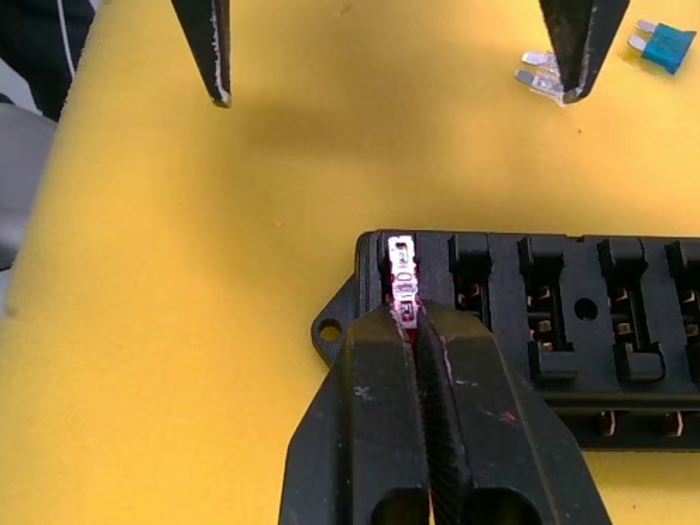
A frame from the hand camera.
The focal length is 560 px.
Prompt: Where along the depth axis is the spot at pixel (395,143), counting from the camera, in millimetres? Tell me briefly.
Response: Measured from the camera, the spot at pixel (395,143) is 160 millimetres away.

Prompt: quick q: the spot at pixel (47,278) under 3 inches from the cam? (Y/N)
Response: N

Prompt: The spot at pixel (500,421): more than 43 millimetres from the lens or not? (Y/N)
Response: Y

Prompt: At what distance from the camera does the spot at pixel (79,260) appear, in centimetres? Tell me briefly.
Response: From the viewpoint of this photo, the spot at pixel (79,260) is 13.7 centimetres away.

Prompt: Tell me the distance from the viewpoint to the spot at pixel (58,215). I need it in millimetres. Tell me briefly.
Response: The z-distance from the camera to the spot at pixel (58,215) is 143 millimetres.

